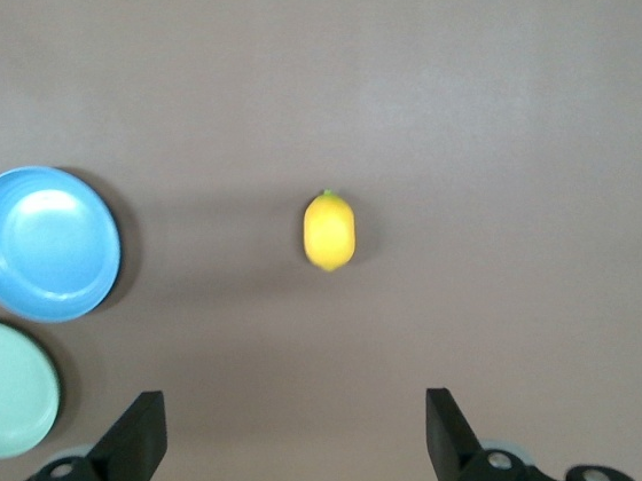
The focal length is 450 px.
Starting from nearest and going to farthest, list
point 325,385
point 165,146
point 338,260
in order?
point 338,260, point 165,146, point 325,385

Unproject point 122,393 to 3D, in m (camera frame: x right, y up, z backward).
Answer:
(-0.273, -0.210, -0.610)

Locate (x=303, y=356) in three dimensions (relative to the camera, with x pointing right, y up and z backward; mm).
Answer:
(-23, -152, -581)

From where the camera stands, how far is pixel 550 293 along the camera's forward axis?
542mm

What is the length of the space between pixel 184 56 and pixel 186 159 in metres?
0.12

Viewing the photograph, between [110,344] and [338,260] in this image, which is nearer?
[338,260]

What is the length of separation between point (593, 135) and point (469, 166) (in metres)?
0.14

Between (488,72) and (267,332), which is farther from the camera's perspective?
(267,332)

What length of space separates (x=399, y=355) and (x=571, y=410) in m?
0.23

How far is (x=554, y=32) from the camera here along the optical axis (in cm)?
48.8

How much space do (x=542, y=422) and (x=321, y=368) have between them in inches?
11.69

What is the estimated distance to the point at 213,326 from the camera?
58.3 centimetres

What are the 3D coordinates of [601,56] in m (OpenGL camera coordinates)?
(0.316, 0.208, -0.489)

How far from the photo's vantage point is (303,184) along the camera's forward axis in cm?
54.1

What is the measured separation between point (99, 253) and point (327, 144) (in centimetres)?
32.0

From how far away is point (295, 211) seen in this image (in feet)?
1.80

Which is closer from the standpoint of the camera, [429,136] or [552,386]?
[429,136]

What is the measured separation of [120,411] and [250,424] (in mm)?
182

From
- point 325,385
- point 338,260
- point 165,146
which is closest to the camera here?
point 338,260

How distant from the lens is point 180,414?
609mm

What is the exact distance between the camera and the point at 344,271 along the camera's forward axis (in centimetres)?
55.7

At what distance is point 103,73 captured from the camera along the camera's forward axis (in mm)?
534

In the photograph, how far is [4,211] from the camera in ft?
1.84
